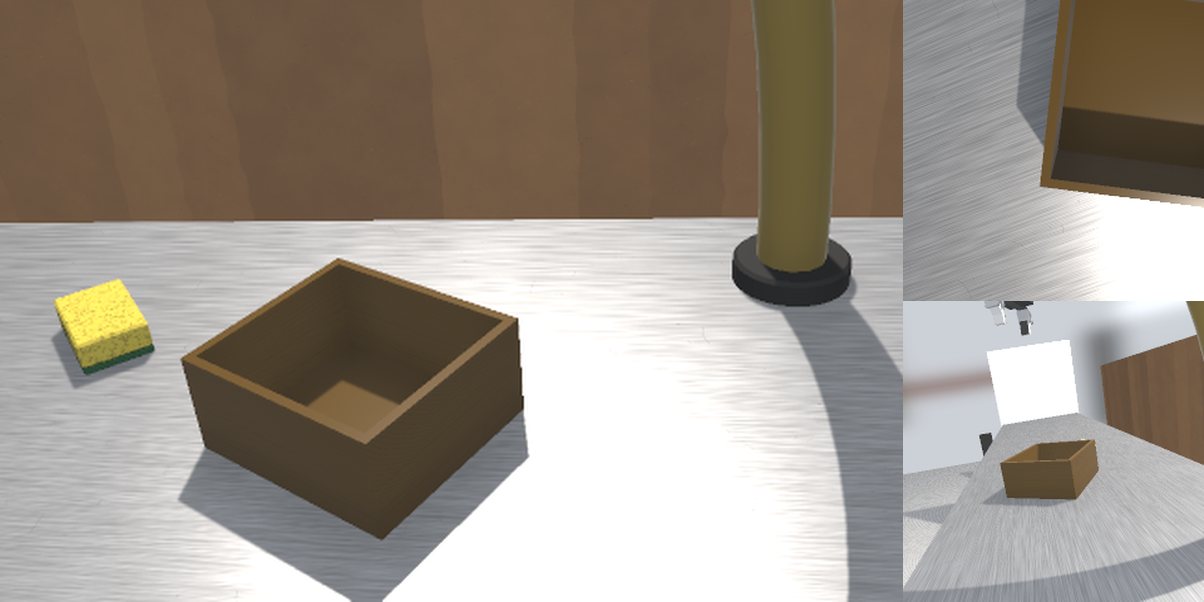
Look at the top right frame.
How far is the spot at pixel (1043, 276) located from the bin @ (1169, 91)?
(A) 10.8 cm
(B) 20.8 cm
Answer:
(B)
How far is the spot at pixel (940, 227) located from the spot at pixel (1169, 13)?
(A) 59.9 cm
(B) 27.5 cm
Answer:
(B)
How far is the spot at pixel (1074, 152) located from the spot at pixel (1074, 204)?
(A) 5.0 cm
(B) 14.0 cm
(C) 8.4 cm
Answer:
(A)
How far is the spot at pixel (1190, 33) located from the spot at pixel (1140, 79)?
(A) 5.4 cm
(B) 1.3 cm
(C) 2.6 cm
(D) 0.6 cm
Answer:
(A)
depth of the spot at pixel (1043, 276)
(A) 7.9 cm
(B) 14.1 cm
(C) 45.4 cm
(D) 25.3 cm
Answer:
(C)
For this image, determine the depth of the spot at pixel (1140, 79).
(A) 80.5 cm
(B) 344.0 cm
(C) 39.0 cm
(D) 166.5 cm
Answer:
(C)
